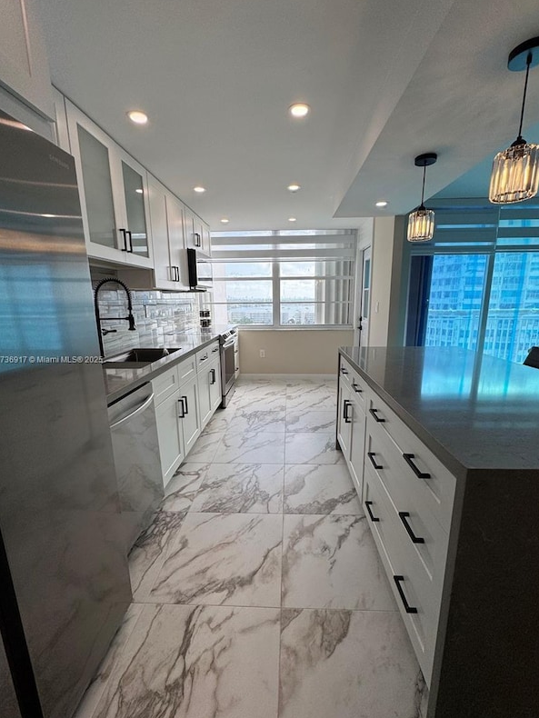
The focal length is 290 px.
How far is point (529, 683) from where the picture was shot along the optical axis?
0.80 meters

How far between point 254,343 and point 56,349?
437 centimetres

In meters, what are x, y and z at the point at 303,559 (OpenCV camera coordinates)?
(0.18, 1.08, 1.57)

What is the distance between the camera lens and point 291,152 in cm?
225

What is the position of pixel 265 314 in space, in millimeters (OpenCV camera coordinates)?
(-60, -806, 5288)

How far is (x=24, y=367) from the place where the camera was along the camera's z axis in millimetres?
747

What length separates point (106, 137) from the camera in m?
1.96

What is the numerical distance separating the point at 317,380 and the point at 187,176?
3.50 metres

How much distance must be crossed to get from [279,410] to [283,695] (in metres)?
2.76

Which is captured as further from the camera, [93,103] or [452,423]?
[93,103]

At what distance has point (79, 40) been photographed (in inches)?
50.4

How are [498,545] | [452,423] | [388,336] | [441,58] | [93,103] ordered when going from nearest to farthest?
[498,545]
[452,423]
[441,58]
[93,103]
[388,336]

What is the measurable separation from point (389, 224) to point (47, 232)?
3.67 m

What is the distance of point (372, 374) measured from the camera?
159 centimetres

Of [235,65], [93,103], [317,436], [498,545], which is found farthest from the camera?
[317,436]

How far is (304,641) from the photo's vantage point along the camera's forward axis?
47.0 inches

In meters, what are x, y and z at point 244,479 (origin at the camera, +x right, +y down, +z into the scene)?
(-0.20, 0.95, 2.31)

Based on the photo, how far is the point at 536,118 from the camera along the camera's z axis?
1.53 metres

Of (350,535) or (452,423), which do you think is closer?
(452,423)

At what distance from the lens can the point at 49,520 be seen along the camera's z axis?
0.84 meters

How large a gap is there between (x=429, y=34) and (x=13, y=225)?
4.92ft

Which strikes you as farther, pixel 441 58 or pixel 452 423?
pixel 441 58

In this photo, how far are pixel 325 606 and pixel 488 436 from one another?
109 centimetres
